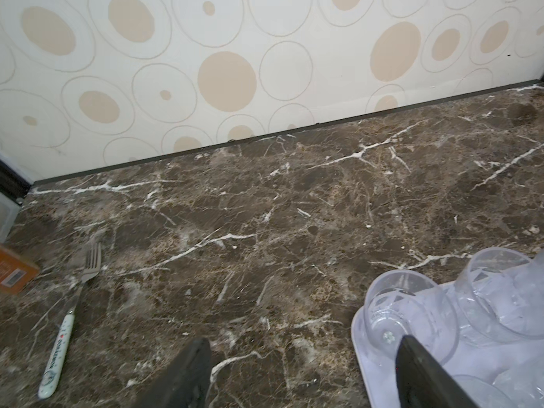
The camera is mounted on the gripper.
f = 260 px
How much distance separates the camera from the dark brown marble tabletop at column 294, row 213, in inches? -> 16.8 in.
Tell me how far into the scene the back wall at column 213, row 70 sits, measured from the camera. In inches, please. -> 19.0 in.
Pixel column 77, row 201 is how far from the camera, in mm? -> 506 mm.
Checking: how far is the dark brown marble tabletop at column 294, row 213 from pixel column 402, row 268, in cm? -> 17.8 cm.
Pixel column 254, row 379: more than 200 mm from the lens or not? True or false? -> True.
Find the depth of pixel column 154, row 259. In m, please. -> 0.414 m.
